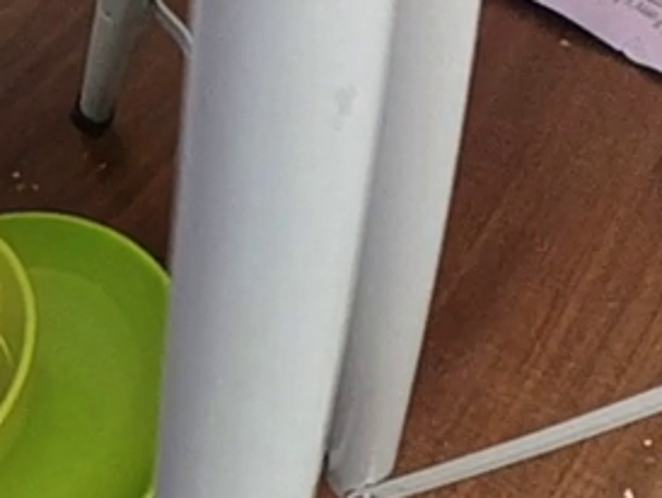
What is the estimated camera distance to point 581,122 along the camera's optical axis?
365mm

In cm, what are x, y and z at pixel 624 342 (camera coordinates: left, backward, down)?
(-11.3, -29.8, 3.3)

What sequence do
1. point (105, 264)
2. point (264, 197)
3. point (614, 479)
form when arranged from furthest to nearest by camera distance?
point (105, 264)
point (614, 479)
point (264, 197)

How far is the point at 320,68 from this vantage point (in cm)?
4.8

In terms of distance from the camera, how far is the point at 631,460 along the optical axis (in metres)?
0.271

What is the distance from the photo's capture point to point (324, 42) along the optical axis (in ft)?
0.156

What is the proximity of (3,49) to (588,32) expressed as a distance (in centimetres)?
30.6

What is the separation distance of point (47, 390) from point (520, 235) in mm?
194

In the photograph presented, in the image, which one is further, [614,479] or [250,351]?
[614,479]

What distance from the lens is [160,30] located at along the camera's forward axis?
0.402 meters

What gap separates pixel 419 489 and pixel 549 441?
1.99 inches

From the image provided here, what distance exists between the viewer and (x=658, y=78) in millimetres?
386

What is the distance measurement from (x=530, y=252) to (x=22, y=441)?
0.206 m

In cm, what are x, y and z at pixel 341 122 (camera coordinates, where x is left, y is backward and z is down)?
(-0.1, -4.9, -0.8)

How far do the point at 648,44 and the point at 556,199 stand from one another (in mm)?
125

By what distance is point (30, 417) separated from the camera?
0.269 metres

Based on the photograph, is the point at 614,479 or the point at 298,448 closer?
the point at 298,448

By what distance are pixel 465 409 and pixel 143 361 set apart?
116mm

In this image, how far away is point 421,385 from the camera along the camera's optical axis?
0.939ft

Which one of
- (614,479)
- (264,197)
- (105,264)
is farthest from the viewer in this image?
(105,264)

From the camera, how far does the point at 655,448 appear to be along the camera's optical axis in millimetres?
273

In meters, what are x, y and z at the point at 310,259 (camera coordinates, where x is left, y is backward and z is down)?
(0.001, -0.051, 0.001)
